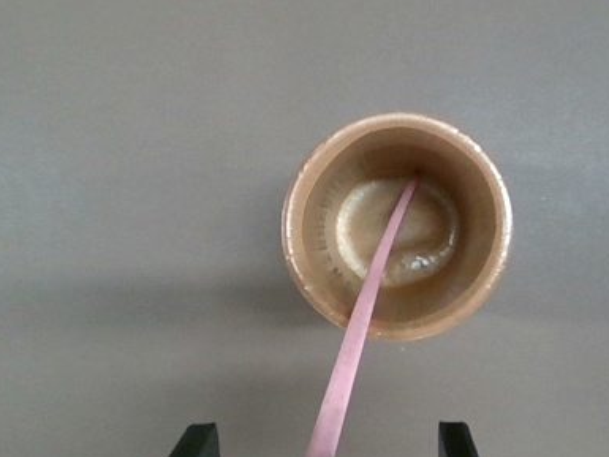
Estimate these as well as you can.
Q1. Which answer, right or left, is the mistaken side of the gripper where the cup sits in the camera view?
A1. left

Q2. To place a caption next to the cup inside the gap between the cup and the gripper, should it sit to the right or left of the cup?
A2. left

